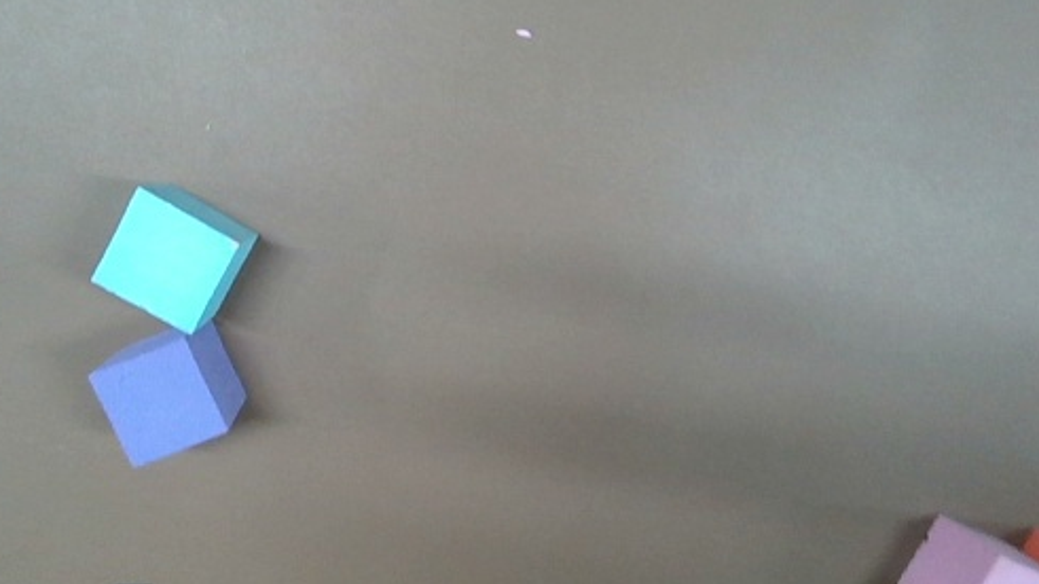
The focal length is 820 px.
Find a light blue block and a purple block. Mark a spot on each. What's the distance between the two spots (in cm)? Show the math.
Light blue block: pixel (176, 254), depth ≈ 44.5 cm
Purple block: pixel (172, 392), depth ≈ 45.7 cm
Difference across the image ≈ 7.6 cm
Depth difference = 45.7 - 44.5 = 1.2 cm
Distance = √(difference across the image² + depth difference²) = √(7.6² + 1.2²) = 7.7 cm
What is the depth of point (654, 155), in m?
0.51
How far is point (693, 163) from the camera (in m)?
0.51
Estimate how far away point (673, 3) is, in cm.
49.0
